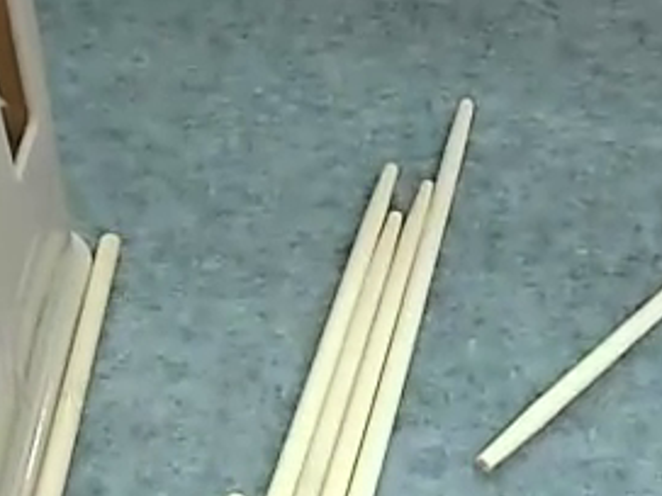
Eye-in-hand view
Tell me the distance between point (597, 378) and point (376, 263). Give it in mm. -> ~61 millimeters
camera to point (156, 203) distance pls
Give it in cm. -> Close to 28.5 centimeters.
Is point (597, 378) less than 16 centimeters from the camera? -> no
